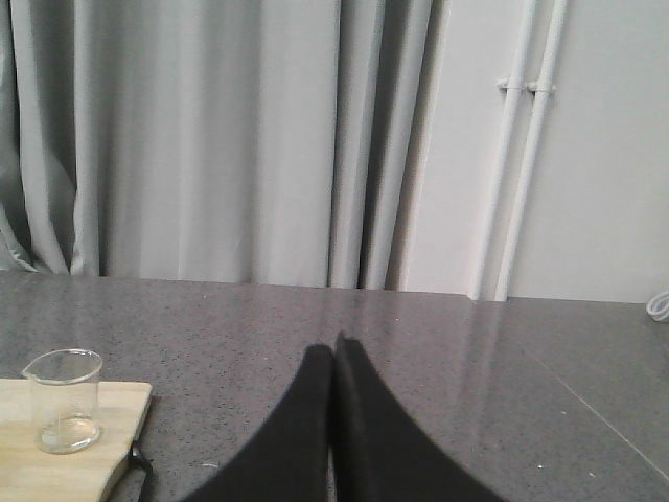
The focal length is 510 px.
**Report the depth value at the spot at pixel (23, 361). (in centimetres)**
52.5 centimeters

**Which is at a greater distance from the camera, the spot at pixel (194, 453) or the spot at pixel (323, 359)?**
the spot at pixel (194, 453)

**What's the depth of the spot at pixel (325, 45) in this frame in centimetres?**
72.1 centimeters

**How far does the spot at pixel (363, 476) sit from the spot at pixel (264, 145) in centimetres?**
73.6 centimeters

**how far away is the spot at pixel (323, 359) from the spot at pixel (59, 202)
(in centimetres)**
75.3 centimeters

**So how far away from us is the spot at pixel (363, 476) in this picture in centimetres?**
6.6 centimeters

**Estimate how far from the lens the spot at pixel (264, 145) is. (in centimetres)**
77.2 centimeters

